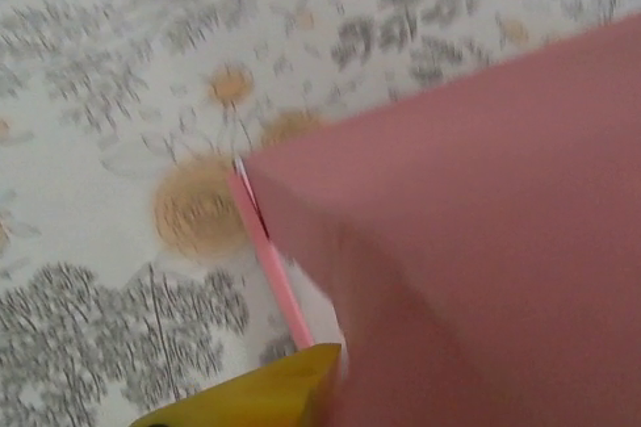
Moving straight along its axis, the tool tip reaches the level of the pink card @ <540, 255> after 0.08 metres.
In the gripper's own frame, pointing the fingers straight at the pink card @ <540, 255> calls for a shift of 0.07 metres to the right and 0.03 metres down.
